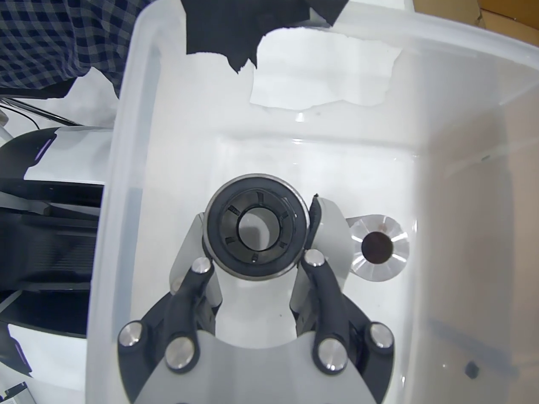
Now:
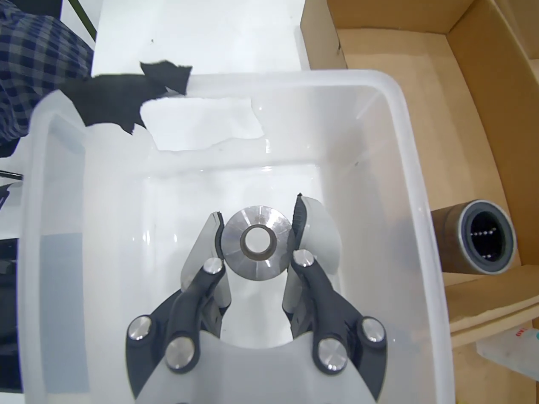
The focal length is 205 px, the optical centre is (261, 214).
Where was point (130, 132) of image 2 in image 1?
[237, 70]
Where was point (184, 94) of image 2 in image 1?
[329, 25]
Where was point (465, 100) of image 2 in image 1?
out of view
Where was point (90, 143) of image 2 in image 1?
[184, 78]
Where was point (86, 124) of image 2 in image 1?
[187, 51]
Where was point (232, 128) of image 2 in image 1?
[350, 87]
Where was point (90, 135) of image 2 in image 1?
[187, 68]
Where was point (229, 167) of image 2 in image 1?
[312, 139]
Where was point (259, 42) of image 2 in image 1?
[359, 4]
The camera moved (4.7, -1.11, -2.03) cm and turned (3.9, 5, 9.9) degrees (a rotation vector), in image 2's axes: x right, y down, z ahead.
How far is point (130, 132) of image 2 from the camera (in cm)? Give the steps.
In image 1: (237, 70)
Lens distortion: small
Without the rotation = (237, 70) rotated by (-3.9, -5, -9.9) degrees = (197, 95)
Shift in x = 197 - 130 = 67 px
Pixels from centre = 197 - 261 = -64 px
Depth = (focal length * move right - pixels from centre * move ahead) / shift = (205 * 4.7 - (-64) * (-2.03)) / 67 = (963.5 - 129.92) / 67 = 833.58 / 67 = 12.4 cm
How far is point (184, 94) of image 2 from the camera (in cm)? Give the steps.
In image 1: (329, 25)
Lens distortion: too large to triangulate
Estimated depth: about 10.4 cm
